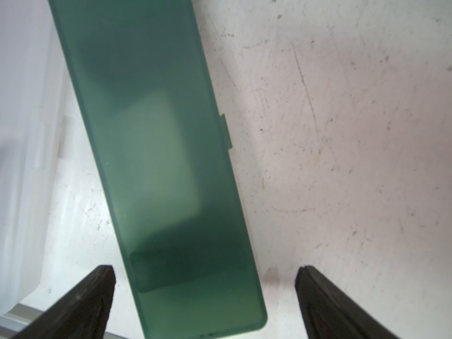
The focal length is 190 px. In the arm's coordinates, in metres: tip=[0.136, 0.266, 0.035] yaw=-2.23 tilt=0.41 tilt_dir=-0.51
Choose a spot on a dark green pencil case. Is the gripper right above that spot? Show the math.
Dark green pencil case: pixel (158, 164)
Where the gripper would land: (214, 266)
Error right in the image ≈ -0.030 m
Error up in the image ≈ 0.052 m
Image right, in the arm's axes = (cos(yaw), sin(yaw)) = (cos(-2.23), sin(-2.23)) = (-0.612, -0.790)
Image up, in the arm's axes = (-sin(yaw), cos(yaw)) = (0.790, -0.612)
Move = error right × image right + error up × image up = -0.030 × (-0.612, -0.790) + 0.052 × (0.790, -0.612) = (0.059, -0.008) m
New position = tip + move = (0.136, 0.266) + (0.059, -0.008) = (0.195, 0.258) m
Distance to move = √(0.059² + (-0.008)²) = 0.060 m
Lined up (within 0.02 m)? 0.060 ≥ 0.02, so no
